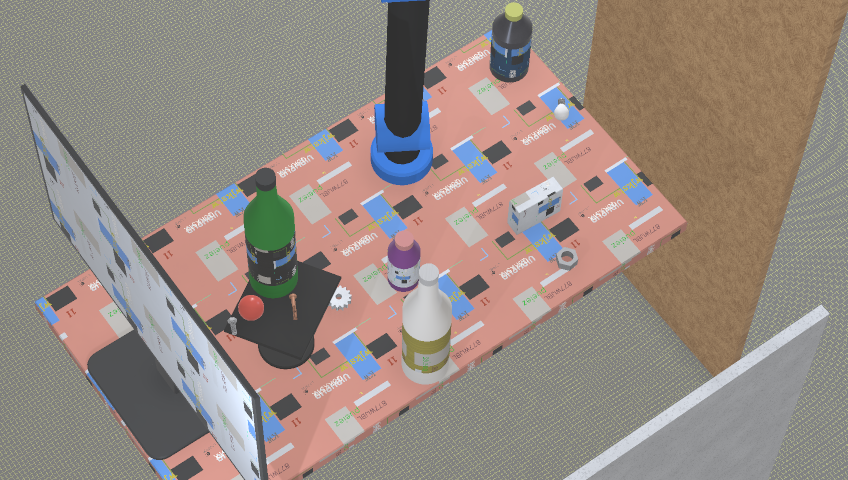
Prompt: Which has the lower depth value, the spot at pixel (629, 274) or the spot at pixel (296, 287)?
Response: Between the spot at pixel (629, 274) and the spot at pixel (296, 287), the lens is nearest to the spot at pixel (296, 287).

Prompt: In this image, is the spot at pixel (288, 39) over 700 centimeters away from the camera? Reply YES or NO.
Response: NO.

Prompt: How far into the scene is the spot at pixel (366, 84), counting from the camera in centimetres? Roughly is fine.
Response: Seen from the camera, the spot at pixel (366, 84) lies at a depth of 494 centimeters.

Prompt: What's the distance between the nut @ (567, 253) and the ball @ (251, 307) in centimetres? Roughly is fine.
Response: The straight-line distance between the nut @ (567, 253) and the ball @ (251, 307) is 57 centimeters.

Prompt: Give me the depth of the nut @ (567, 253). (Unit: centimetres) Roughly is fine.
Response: The camera's distance to the nut @ (567, 253) comes out to 370 centimeters.

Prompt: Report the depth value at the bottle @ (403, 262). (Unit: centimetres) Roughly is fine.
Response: The bottle @ (403, 262) sits 359 centimeters from the camera.

